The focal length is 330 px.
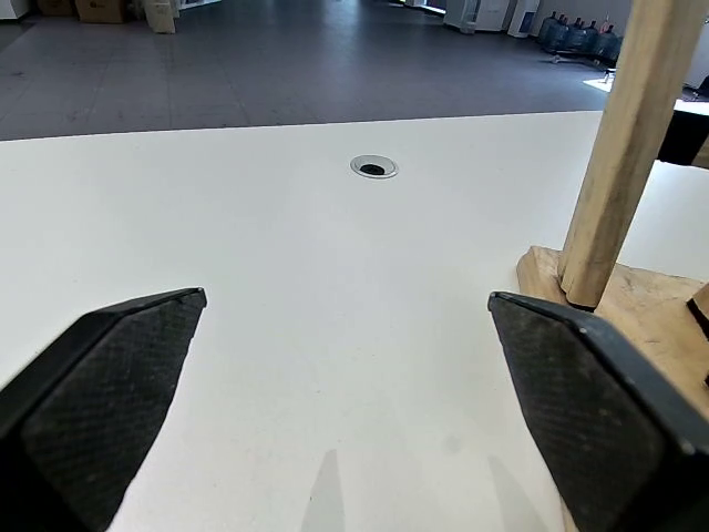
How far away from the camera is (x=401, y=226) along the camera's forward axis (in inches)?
12.96

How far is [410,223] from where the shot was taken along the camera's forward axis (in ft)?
1.10

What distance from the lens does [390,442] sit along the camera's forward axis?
18.9 centimetres

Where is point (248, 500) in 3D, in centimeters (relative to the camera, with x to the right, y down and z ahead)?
(-5.1, 10.6, 16.5)

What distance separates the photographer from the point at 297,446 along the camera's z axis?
183 mm

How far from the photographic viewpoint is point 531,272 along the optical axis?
28.2 centimetres

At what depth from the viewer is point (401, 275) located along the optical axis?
0.923ft

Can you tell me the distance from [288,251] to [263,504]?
0.602 feet

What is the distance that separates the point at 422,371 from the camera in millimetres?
220

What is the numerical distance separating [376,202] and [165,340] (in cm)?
30.3

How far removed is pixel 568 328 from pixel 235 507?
0.17 metres

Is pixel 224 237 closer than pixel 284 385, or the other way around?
pixel 284 385

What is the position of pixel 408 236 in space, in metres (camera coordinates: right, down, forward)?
(0.052, -0.045, 0.319)

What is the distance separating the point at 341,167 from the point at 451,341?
25.0 cm

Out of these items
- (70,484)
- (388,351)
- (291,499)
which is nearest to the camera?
(70,484)

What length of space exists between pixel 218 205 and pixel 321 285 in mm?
141

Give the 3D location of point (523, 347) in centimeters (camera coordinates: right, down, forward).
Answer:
(4.3, 1.6, 8.5)

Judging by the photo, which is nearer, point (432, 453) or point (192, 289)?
point (192, 289)

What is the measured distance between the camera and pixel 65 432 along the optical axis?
0.06 metres

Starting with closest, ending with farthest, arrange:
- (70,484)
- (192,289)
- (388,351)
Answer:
(70,484) → (192,289) → (388,351)

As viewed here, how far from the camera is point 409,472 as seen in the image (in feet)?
0.59

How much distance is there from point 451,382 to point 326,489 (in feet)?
0.32

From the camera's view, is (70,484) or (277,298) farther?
(277,298)
